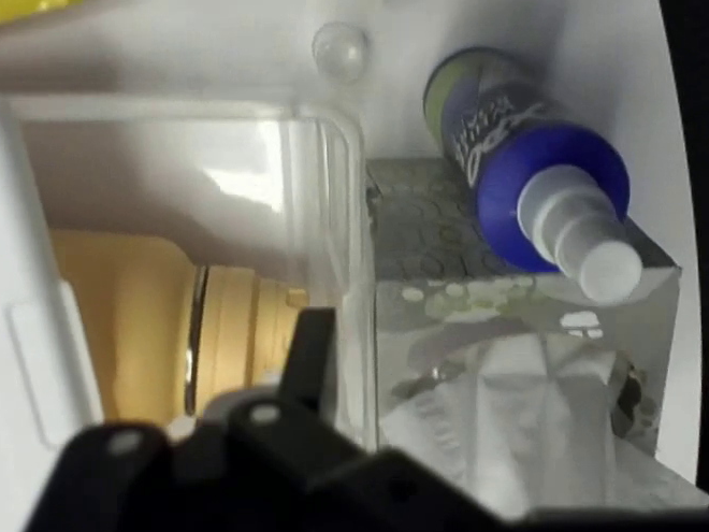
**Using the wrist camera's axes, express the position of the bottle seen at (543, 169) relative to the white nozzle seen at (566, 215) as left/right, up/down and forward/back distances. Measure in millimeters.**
Left by 3 millimeters, then up by 15 millimeters, then forward by 18 millimeters

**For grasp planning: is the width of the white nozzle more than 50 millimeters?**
No

